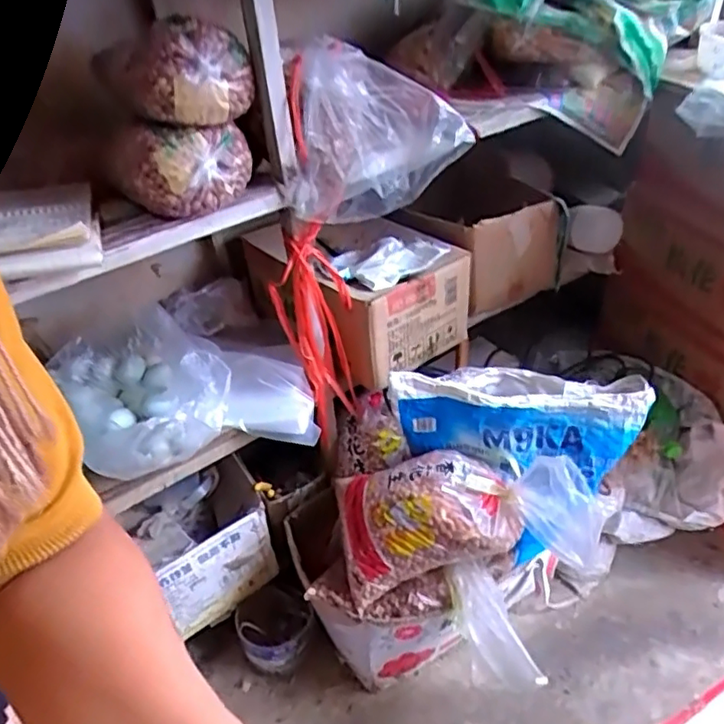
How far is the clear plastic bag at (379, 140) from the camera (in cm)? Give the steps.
Edge pixels: (301, 135), (475, 135)
Physical size ≈ 23.8 cm
Size in the image = 475 − 301 = 174 px
Focal length ≈ 610 px
Distance from the camera = focal length × physical size / size in the image = 610 × 23.8 / 174 = 83.4 cm
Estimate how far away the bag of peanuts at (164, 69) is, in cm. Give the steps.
Edge pixels: (93, 69), (252, 70)
Physical size ≈ 18.7 cm
Size in the image = √((252 − 93)² + (70 − 69)²) = 159 px
Distance from the camera = focal length × physical size / size in the image = 610 × 18.7 / 159 = 71.7 cm
